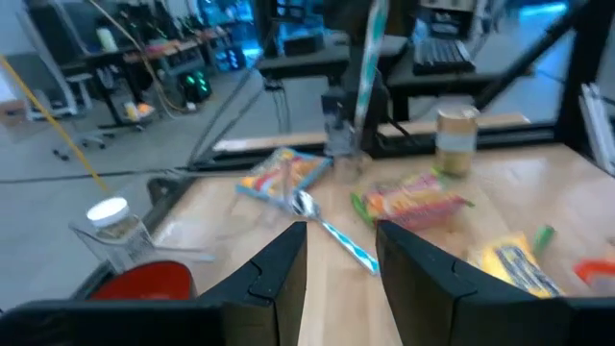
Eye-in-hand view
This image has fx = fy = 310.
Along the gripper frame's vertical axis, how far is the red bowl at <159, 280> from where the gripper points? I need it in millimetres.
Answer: 168 mm down
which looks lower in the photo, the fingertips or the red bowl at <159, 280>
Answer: the red bowl at <159, 280>
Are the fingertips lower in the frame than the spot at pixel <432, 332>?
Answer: nope
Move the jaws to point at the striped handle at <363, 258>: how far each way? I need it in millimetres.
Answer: 54 mm right; 168 mm down
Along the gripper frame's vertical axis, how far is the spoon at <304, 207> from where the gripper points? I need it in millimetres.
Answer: 155 mm down
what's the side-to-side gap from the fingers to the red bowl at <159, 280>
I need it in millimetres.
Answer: 177 mm left
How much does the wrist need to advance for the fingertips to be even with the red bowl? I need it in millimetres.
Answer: 184 mm
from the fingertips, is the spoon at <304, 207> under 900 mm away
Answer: yep
